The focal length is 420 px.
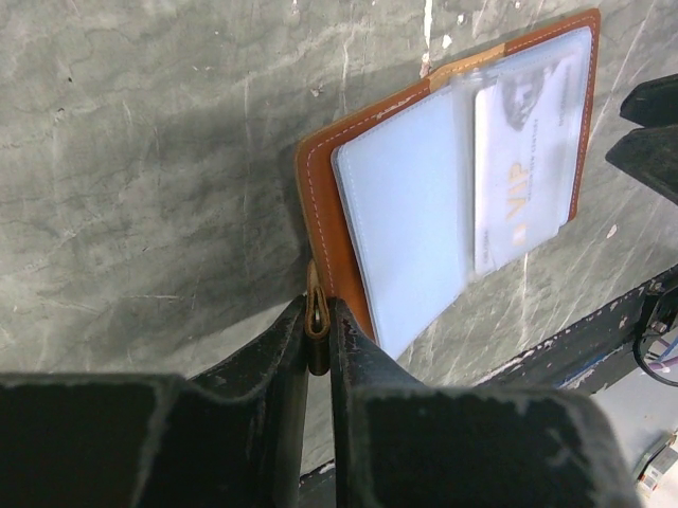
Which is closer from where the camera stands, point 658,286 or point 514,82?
point 514,82

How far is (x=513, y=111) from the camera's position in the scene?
0.16m

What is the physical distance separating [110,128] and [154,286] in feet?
0.16

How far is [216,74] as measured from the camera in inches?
4.40

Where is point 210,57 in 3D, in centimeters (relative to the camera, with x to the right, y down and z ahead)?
(-3.4, -5.3, 10.9)

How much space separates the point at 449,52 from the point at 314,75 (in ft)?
0.18

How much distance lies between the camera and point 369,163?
12.5cm

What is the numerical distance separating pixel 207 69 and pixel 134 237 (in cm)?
5.1

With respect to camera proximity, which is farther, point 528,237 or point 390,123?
point 528,237

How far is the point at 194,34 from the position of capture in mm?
105

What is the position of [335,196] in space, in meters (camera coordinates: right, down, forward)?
(-0.001, -0.018, 0.125)

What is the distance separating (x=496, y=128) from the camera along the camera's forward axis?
159 millimetres

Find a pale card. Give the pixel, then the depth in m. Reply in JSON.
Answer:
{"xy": [527, 159], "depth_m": 0.177}

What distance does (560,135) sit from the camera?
0.598 feet

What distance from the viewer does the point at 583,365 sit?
350mm

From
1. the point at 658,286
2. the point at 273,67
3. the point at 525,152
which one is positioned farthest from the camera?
the point at 658,286

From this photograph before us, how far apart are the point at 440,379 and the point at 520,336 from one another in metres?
0.07

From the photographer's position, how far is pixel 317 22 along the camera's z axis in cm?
11.9
